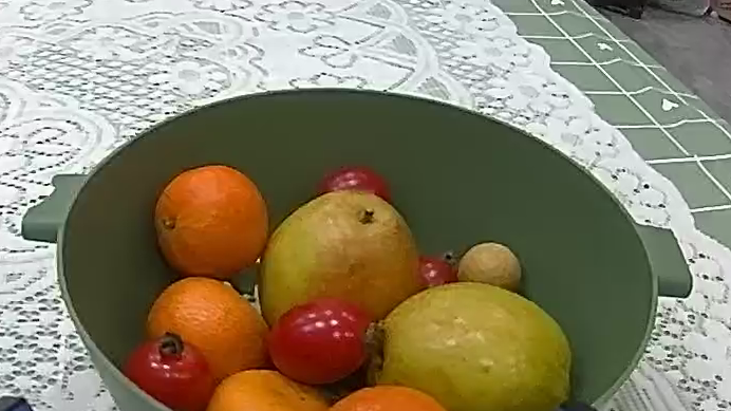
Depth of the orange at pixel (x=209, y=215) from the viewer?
The depth is 28.5 centimeters.

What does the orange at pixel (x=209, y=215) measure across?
Around 4.2 centimeters, I'd say.

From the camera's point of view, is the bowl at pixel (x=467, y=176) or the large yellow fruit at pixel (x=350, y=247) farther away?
The bowl is further.

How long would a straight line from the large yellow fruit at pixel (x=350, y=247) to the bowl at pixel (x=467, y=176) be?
Approximately 7.8 centimeters.

